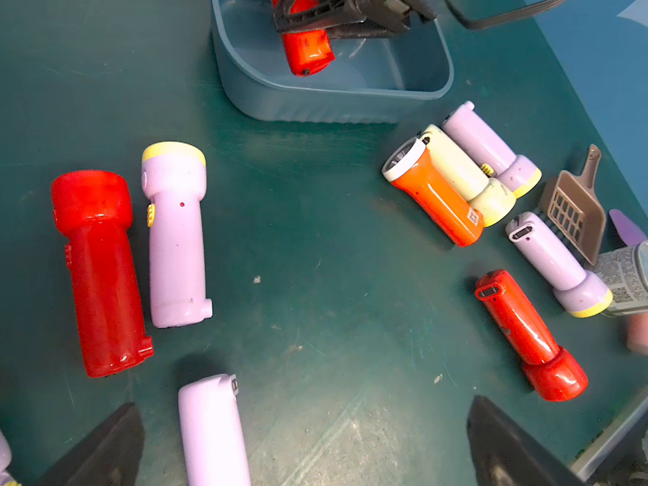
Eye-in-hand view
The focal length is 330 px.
How far must you still advance to be level with the lilac flashlight near 213,430? 5.5 cm
From the jaws, how far left or right is the lilac flashlight near 213,430? left 5.4 cm
Fingertips to the tin can near 644,276: how far? 43.5 cm
Should the gripper go up or down in the onboard camera view so it's aimed squarely at the lilac flashlight near 213,430? down
